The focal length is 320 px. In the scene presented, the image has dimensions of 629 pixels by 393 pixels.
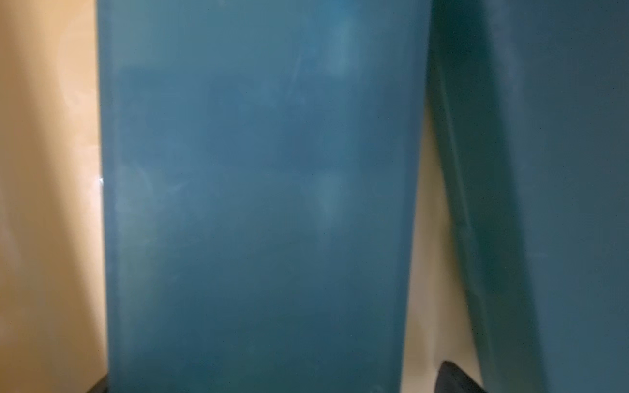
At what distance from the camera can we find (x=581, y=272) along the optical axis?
8.0 centimetres

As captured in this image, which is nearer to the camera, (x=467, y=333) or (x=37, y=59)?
(x=37, y=59)

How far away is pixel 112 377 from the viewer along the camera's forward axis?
6.5 cm

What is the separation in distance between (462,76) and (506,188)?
26mm

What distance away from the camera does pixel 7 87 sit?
81 mm

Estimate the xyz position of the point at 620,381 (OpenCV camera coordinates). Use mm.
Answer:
(72, 41, 85)

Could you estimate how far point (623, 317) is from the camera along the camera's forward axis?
3.25 inches

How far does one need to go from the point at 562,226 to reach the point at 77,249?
4.97 inches

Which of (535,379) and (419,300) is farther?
(419,300)

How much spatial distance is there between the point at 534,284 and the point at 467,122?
0.124 feet

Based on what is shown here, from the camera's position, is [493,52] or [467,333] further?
[467,333]

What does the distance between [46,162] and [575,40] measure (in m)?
0.133

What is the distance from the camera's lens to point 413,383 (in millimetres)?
112

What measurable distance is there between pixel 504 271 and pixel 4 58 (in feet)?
0.463

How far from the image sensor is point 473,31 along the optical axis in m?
0.074

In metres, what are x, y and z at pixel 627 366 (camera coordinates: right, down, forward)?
(0.073, 0.037, 0.085)

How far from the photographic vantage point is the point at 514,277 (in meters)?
0.083

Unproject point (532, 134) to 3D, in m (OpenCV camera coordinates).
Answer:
(0.046, -0.012, 0.074)

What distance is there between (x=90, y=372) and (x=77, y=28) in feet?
0.316

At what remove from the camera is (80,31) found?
0.268 ft

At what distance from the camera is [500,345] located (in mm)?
96
